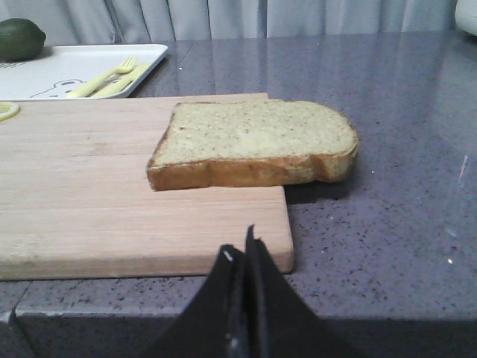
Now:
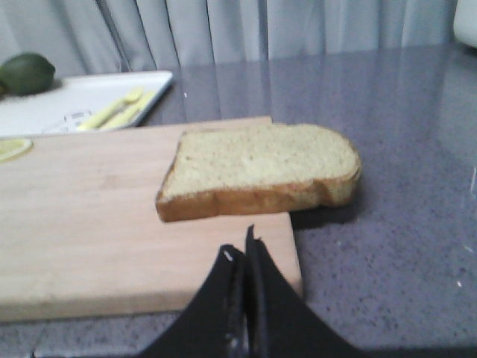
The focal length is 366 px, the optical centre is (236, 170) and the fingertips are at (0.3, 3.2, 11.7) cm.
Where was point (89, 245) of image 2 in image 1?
[75, 209]
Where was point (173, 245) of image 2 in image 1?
[163, 212]
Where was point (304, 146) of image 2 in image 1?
[301, 122]
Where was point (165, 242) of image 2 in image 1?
[155, 208]
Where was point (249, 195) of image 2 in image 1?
[243, 167]
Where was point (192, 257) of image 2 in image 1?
[183, 225]
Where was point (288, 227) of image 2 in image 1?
[282, 200]
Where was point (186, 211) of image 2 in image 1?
[178, 180]
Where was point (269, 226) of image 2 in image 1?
[263, 198]
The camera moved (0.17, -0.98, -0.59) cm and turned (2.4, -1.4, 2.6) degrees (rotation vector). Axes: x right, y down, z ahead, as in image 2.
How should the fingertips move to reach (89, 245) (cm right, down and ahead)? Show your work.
Match in image 1: (75, 209)
Lens distortion: small
With the camera's turn undone = (75, 209) rotated by (-2.4, 1.4, -2.6) degrees = (87, 231)
Parallax in y = 231 − 245 = -14 px
Pixels from centre = 231 − 170 = 61 px
Depth = (focal length × move down − pixels from centre × move ahead) ÷ parallax = (366 × (-0.98) − 61 × (-0.59)) ÷ (-14) = (-358.68 − (-35.99)) ÷ (-14) = -322.69 ÷ (-14) = 23.0 cm
Right of the camera = (x − centre x) × depth ÷ focal length = (89 − 236) × 23.0 ÷ 366 = -9.2 cm
Down from the camera = (y − centre y) × depth ÷ focal length = (245 − 170) × 23.0 ÷ 366 = 4.7 cm
Offset = (right, down, depth) − fingertips = (-9.2, 4.7, 23.0) − (0.3, 3.2, 11.7) = (-9.5, 1.5, 11.3) cm
Between the fingers? no
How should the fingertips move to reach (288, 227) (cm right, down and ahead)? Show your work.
Match in image 1: (282, 200)
Lens distortion: small
With the camera's turn undone = (282, 200) rotated by (-2.4, 1.4, -2.6) degrees = (293, 213)
Parallax in y = 213 − 227 = -14 px
Pixels from centre = 213 − 170 = 43 px
Depth = (focal length × move down − pixels from centre × move ahead) ÷ parallax = (366 × (-0.98) − 43 × (-0.59)) ÷ (-14) = (-358.68 − (-25.37)) ÷ (-14) = -333.31 ÷ (-14) = 23.8 cm
Right of the camera = (x − centre x) × depth ÷ focal length = (288 − 236) × 23.8 ÷ 366 = 3.4 cm
Down from the camera = (y − centre y) × depth ÷ focal length = (227 − 170) × 23.8 ÷ 366 = 3.7 cm
Offset = (right, down, depth) − fingertips = (3.4, 3.7, 23.8) − (0.3, 3.2, 11.7) = (3.1, 0.5, 12.1) cm
Between the fingers? no
